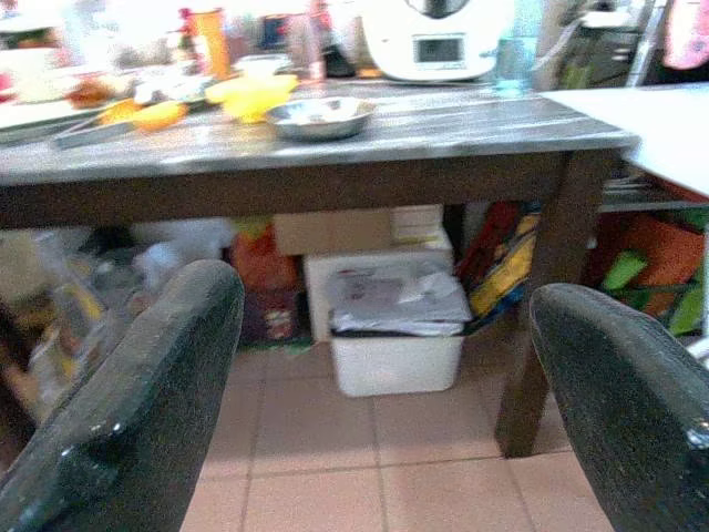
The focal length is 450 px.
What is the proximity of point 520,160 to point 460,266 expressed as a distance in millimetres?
642

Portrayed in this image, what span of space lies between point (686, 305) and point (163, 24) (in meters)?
1.422

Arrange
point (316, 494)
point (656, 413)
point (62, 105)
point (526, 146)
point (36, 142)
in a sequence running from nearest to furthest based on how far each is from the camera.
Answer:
point (656, 413), point (526, 146), point (36, 142), point (62, 105), point (316, 494)

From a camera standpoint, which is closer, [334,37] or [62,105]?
[62,105]

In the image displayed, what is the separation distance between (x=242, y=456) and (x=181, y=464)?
103.9cm

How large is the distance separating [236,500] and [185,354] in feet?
3.255

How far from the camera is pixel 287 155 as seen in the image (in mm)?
556

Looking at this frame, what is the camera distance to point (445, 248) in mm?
1111

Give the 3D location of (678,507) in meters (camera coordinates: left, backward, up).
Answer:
(-0.043, -0.061, -0.032)

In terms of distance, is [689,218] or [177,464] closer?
[177,464]

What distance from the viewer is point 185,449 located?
7.1cm

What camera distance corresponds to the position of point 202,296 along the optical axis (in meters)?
0.082

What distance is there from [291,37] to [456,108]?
0.427 meters

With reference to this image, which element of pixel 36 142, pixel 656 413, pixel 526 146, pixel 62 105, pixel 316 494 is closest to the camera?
pixel 656 413

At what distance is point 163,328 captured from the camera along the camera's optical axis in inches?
2.79

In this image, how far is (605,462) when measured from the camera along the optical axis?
75 mm

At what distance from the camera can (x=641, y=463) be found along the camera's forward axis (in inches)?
2.59

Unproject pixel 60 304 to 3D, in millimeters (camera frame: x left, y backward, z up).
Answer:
(717, -1071, -86)

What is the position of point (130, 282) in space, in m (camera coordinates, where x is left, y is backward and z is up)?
(0.570, -1.114, -0.035)

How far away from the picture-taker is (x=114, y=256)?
3.683 feet

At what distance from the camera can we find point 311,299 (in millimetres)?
1186

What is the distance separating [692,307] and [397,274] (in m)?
0.730

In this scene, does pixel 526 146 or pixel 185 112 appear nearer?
pixel 526 146
